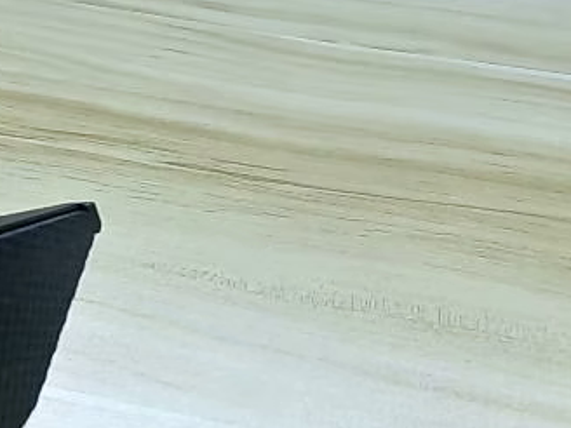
How much farther than the surface at (336, 152) is the surface at (164, 53) from the camera? Roughly is fine. Write numbers in words.
Answer:
Two inches
Tell me if the surface at (255, 263) is farther away than the surface at (289, 409). Write 1 for yes and 0 for no.
Answer:
1
Tell me the distance from the viewpoint to the surface at (112, 207). Roughly is fine. Write numbers in words.
Answer:
Eight inches
how far away is the surface at (115, 206) from the camera in this shot
Roughly is fine. Write numbers in words.
Answer:
Eight inches
